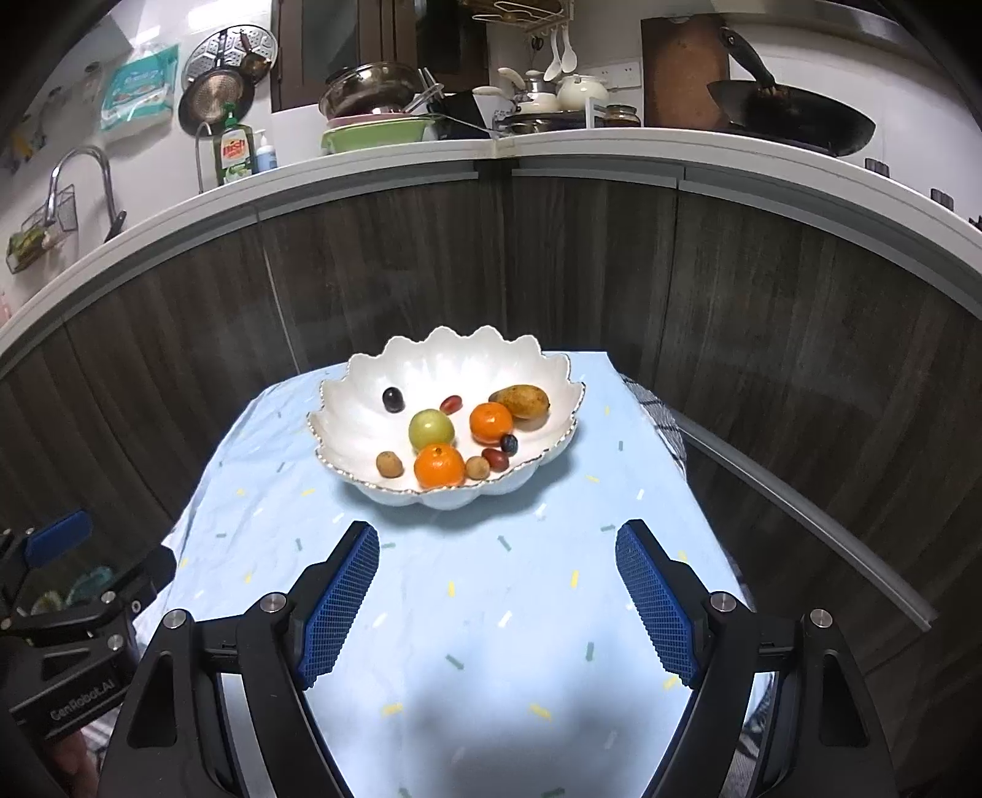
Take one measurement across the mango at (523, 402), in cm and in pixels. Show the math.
True size ~ 6.6 cm
Edge pixels: (490, 400), (549, 404)
Size in pixels = sqrt((549 - 490)**2 + (404 - 400)**2) = 59 px
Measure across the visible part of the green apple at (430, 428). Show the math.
True size ~ 4.6 cm
Edge pixels: (408, 435), (452, 423)
Size in pixels = sqrt((452 - 408)**2 + (435 - 423)**2) = 46 px
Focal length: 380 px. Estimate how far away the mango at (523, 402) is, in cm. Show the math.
Depth = focal length * true size / size in pixels = 380 * 6.6 / 59 = 42.5 cm
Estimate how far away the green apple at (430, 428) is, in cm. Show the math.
Depth = focal length * true size / size in pixels = 380 * 4.6 / 46 = 38.0 cm
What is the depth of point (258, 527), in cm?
32.2
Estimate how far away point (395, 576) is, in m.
0.29
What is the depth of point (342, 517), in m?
0.34
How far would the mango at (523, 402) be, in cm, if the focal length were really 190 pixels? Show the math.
Depth = focal length * true size / size in pixels = 190 * 6.6 / 59 = 21.3 cm
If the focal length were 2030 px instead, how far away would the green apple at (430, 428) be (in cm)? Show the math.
Depth = focal length * true size / size in pixels = 2030 * 4.6 / 46 = 203.0 cm
